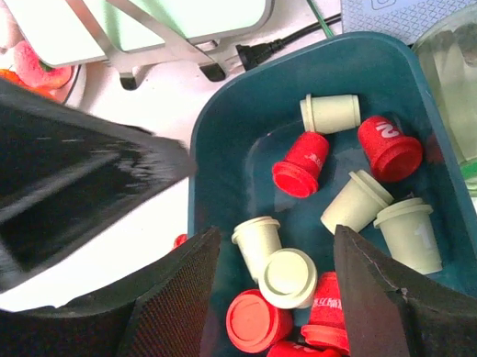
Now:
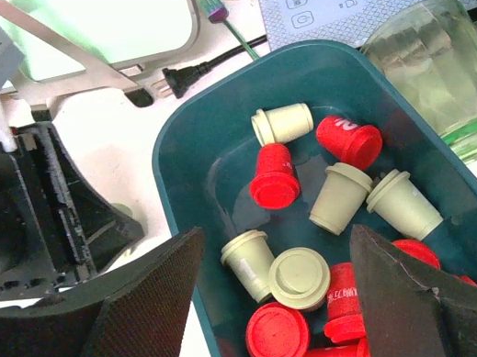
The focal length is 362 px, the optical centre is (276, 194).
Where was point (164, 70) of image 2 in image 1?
[238, 46]
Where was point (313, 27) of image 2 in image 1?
[394, 10]
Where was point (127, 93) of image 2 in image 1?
[202, 67]
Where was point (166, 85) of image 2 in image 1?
[239, 61]
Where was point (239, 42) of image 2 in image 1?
[316, 19]
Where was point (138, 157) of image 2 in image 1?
hidden
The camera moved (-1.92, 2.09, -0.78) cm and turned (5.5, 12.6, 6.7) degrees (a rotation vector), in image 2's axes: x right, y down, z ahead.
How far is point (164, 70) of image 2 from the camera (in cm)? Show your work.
Same point in image 1: (238, 46)
Lens distortion: small
Without the rotation = (238, 46) rotated by (-5.5, -12.6, -6.7) degrees = (141, 89)
Disparity in x = 141 - 164 = -23 px
Pixels from centre = 141 - 276 = -135 px
Depth = (focal length · move right - pixels from centre · move ahead) / disparity = (362 · (-1.92) - (-135) · (-0.78)) / (-23) = (-695.04 - 105.3) / (-23) = -800.34 / (-23) = 34.8 cm
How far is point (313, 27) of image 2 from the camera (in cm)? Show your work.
Same point in image 1: (394, 10)
Lens distortion: small
Without the rotation = (394, 10) rotated by (-5.5, -12.6, -6.7) degrees = (289, 51)
Disparity in x = 289 - 313 = -24 px
Pixels from centre = 289 - 276 = 13 px
Depth = (focal length · move right - pixels from centre · move ahead) / disparity = (362 · (-1.92) - 13 · (-0.78)) / (-24) = (-695.04 - (-10.14)) / (-24) = -684.9 / (-24) = 28.5 cm
